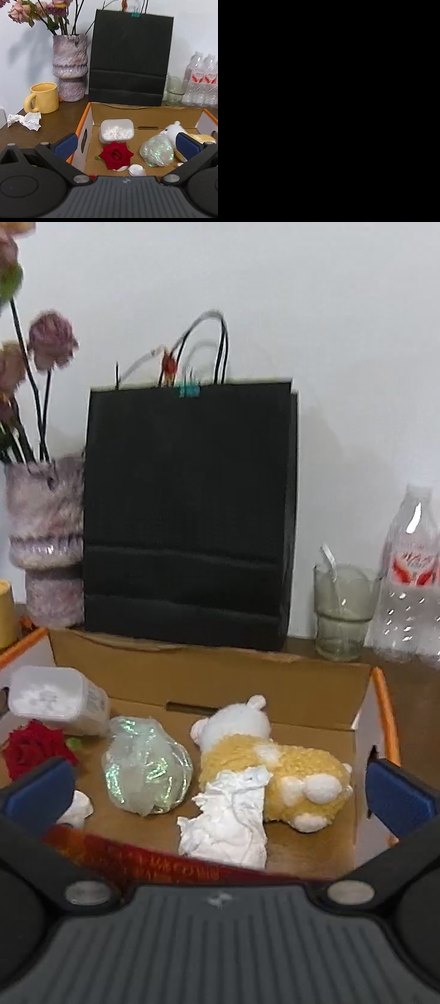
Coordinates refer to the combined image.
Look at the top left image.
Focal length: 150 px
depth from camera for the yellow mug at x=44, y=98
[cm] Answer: 43.2
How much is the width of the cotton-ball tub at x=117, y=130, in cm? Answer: 4.4
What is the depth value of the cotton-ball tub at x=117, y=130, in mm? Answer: 294
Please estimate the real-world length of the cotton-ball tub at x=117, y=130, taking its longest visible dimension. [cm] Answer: 6.9
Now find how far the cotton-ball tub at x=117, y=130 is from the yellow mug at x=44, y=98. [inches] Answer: 11.0
